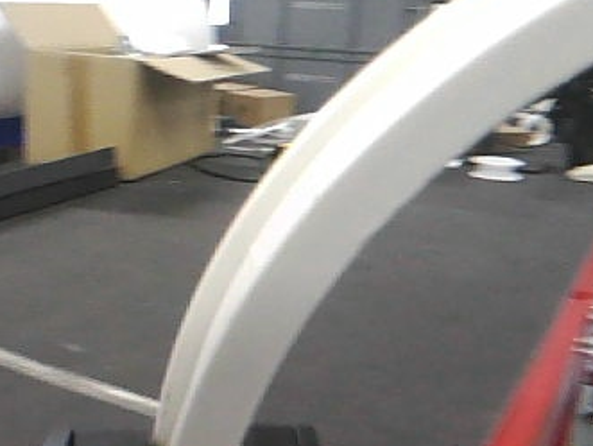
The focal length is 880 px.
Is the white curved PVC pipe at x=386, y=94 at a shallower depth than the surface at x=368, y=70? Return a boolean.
true
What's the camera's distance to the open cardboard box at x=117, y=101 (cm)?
The open cardboard box at x=117, y=101 sits about 171.6 centimetres away.
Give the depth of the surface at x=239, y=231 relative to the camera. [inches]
About 6.1 inches.
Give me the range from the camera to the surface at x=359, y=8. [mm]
I'd estimate 2607 millimetres.
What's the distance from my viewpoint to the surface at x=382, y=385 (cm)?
The camera is 96.3 centimetres from the surface at x=382, y=385.
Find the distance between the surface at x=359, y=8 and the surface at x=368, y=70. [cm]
Best guess: 255.4 centimetres.
